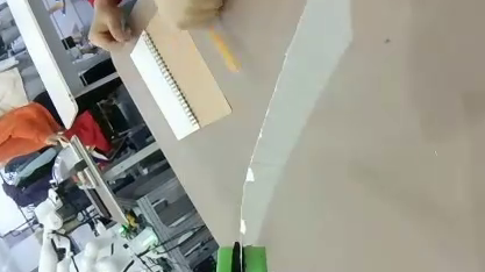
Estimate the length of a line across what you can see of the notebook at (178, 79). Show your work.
Physical span ≈ 20.9 cm
Opposite edges: (148, 24), (204, 125)
Span in pixels = √((204 − 148)² + (125 − 24)²) = 115 px
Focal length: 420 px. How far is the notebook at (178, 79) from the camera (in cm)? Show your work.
Distance = focal length × physical span / span in pixels = 420 × 20.9 / 115 = 76.3 cm
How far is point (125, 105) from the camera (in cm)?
414.7
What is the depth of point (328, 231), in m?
0.606
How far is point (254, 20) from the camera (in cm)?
48.2
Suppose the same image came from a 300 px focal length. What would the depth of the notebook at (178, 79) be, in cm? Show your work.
Distance = focal length × physical span / span in pixels = 300 × 20.9 / 115 = 54.5 cm
